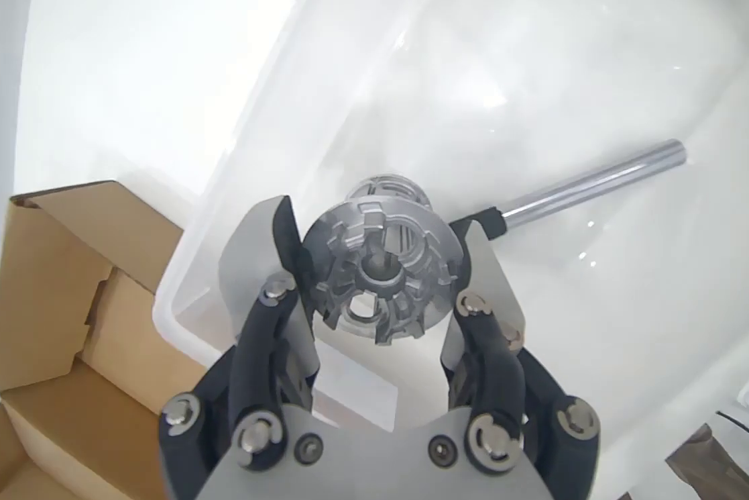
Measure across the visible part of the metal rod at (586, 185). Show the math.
Physical size ≈ 10.5 cm
Edge pixels: (503, 218), (685, 148)
Size in the image = sqrt((685 - 503)^2 + (218 - 148)^2) = 195 px
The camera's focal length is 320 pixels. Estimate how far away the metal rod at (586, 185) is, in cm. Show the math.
Depth = focal length * physical size / size in the image = 320 * 10.5 / 195 = 17.2 cm
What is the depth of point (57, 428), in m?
0.253
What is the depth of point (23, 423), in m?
0.252
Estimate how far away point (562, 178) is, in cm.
18.9
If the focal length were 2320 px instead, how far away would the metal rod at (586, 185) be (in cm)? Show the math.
Depth = focal length * physical size / size in the image = 2320 * 10.5 / 195 = 124.9 cm
